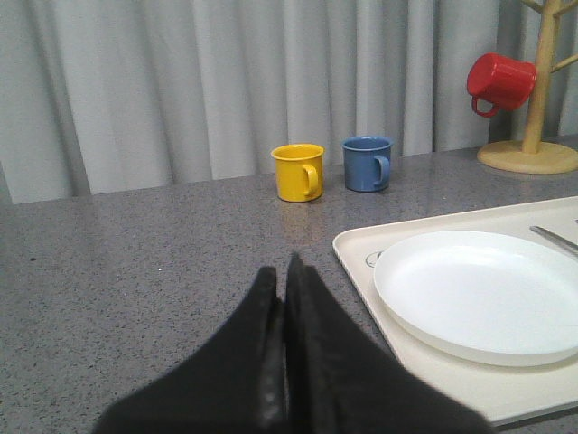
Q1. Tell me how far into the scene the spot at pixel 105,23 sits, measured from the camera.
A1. The camera is 660mm from the spot at pixel 105,23.

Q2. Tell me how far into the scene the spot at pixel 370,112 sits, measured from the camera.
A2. The camera is 775mm from the spot at pixel 370,112.

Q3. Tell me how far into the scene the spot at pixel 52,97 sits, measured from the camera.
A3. The camera is 701mm from the spot at pixel 52,97.

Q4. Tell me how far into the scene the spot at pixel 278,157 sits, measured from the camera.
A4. The camera is 631mm from the spot at pixel 278,157.

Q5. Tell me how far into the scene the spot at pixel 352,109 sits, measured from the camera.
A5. The camera is 790mm from the spot at pixel 352,109.

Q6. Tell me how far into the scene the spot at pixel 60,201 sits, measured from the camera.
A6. The camera is 732mm from the spot at pixel 60,201.

